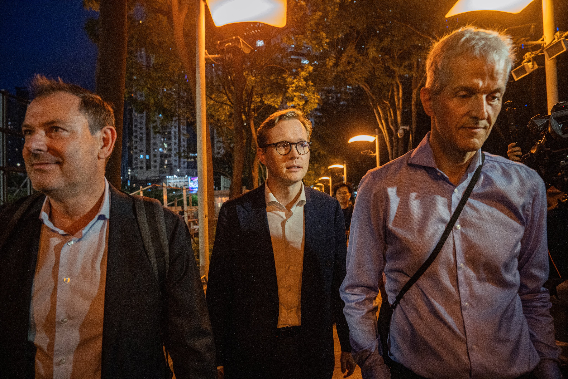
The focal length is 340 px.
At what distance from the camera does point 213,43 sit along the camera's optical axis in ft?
44.8

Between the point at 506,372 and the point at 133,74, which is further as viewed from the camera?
the point at 133,74

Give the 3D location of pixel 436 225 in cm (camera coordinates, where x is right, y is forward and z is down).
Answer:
(76, 171, 18)

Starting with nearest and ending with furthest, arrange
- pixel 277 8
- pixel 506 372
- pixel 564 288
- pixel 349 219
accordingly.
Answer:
pixel 506 372, pixel 564 288, pixel 277 8, pixel 349 219

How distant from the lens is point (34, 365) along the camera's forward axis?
1626mm

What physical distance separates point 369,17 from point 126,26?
10180 millimetres

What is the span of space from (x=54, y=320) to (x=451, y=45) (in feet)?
7.72

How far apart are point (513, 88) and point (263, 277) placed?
44.0ft

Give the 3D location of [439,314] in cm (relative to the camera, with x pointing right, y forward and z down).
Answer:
(75, 165, 60)

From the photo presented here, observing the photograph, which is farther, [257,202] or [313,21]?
[313,21]

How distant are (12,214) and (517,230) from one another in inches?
101

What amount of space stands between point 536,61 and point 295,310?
36.8ft

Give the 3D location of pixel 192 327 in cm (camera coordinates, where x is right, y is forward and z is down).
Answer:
(-50, 187, 75)

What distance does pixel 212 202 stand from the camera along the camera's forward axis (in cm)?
936

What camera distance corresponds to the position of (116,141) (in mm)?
3443

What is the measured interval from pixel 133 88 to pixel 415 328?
13.6 metres

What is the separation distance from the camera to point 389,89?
1446 centimetres

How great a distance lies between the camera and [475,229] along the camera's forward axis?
66.4 inches

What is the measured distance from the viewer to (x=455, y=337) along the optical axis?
1.64 meters

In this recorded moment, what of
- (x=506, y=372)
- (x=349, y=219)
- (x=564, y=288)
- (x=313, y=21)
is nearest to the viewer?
(x=506, y=372)

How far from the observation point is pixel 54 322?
1.67 meters

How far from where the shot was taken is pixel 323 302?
252 centimetres

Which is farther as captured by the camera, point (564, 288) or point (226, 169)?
point (226, 169)
